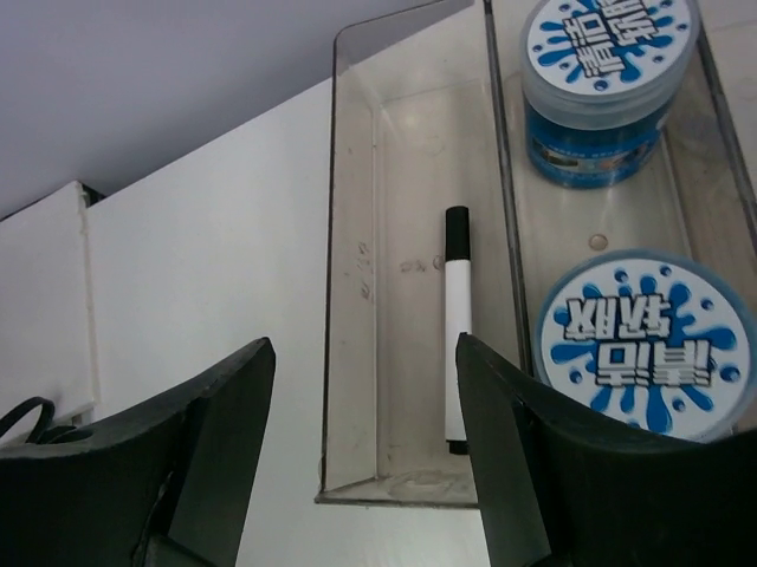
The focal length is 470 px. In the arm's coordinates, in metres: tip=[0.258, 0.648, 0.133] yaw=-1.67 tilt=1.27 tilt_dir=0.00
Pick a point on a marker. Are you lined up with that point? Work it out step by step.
Marker: at (458, 319)
Going straight down, the gripper lands at: (427, 393)
Error right in the picture ≈ 0.019 m
Error up in the picture ≈ 0.034 m
Picture right, in the arm's axes = (cos(yaw), sin(yaw)) = (cos(-1.67), sin(-1.67)) = (-0.099, -0.995)
Picture up, in the arm's axes = (-sin(yaw), cos(yaw)) = (0.995, -0.099)
Move = error right · picture right + error up · picture up = 0.019 · (-0.099, -0.995) + 0.034 · (0.995, -0.099) = (0.032, -0.022) m
Target = tip + move = (0.258, 0.648) + (0.032, -0.022) = (0.290, 0.626) m
Distance to move = √(0.032² + (-0.022)²) = 0.039 m
Lined up (within 0.02 m)? 0.039 ≥ 0.02, so no
